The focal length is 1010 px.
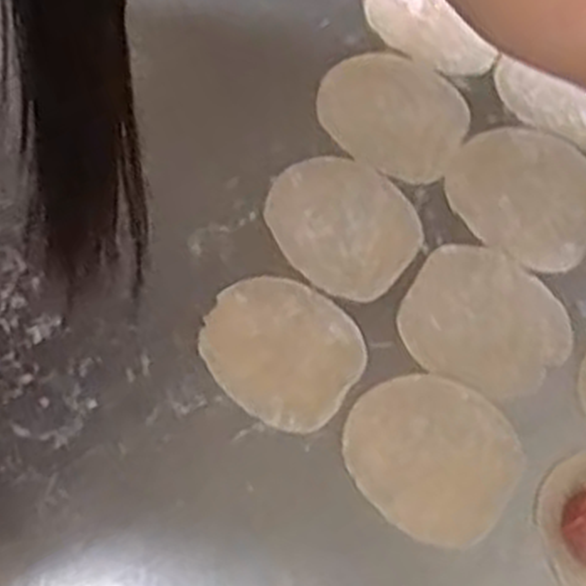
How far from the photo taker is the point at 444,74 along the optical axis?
22.06 inches

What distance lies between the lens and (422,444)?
48.4 cm

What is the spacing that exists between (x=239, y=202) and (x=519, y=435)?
0.183 metres

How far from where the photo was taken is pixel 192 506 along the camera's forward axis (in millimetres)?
472

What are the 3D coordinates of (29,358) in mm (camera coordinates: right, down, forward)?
(-127, 32, 491)

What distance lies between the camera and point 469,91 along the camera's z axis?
1.826 feet

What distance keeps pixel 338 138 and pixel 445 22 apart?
99 mm

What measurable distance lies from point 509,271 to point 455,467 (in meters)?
0.108

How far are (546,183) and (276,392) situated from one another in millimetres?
184

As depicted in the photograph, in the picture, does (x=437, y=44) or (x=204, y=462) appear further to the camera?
(x=437, y=44)

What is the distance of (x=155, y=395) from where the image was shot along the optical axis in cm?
48.9

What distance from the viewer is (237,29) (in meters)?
0.556

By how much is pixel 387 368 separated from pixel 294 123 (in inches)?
5.65

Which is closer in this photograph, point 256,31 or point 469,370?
point 469,370

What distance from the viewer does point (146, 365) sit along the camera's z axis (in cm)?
49.3

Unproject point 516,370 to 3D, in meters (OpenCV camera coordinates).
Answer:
(0.110, 0.038, 0.499)

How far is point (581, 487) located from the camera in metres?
0.477

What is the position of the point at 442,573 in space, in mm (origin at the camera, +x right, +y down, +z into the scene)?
(69, 129, 464)

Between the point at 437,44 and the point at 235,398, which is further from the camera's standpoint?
the point at 437,44

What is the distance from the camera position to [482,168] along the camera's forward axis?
0.541 meters

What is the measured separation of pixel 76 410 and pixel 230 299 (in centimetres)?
9.2
